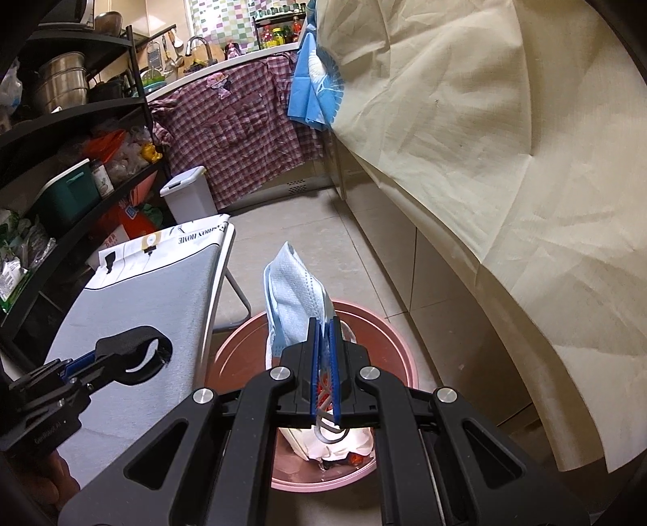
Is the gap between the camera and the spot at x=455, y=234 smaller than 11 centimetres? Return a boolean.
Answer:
False
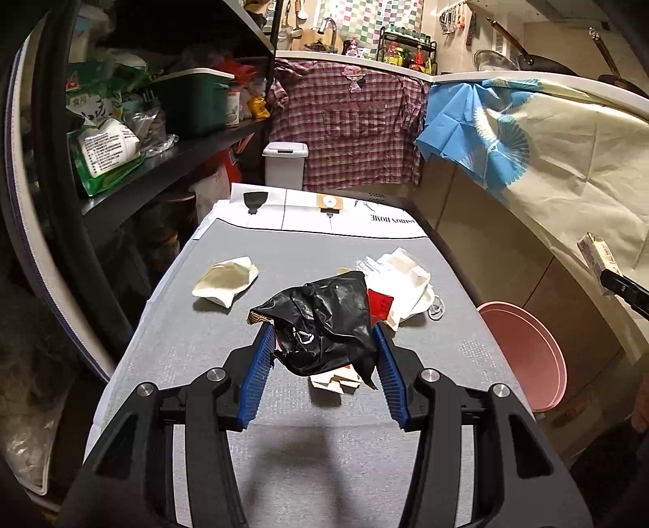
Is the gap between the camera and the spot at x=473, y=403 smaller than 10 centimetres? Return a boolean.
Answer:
True
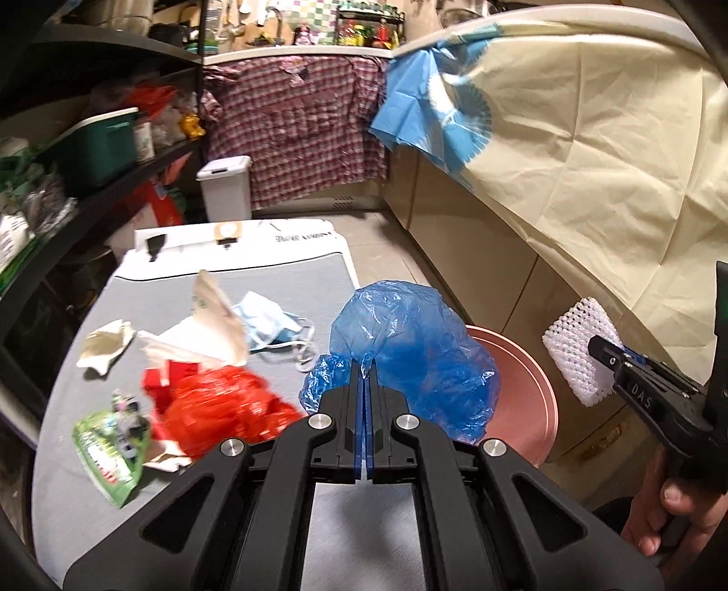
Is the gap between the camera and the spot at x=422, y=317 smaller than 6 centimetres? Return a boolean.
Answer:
False
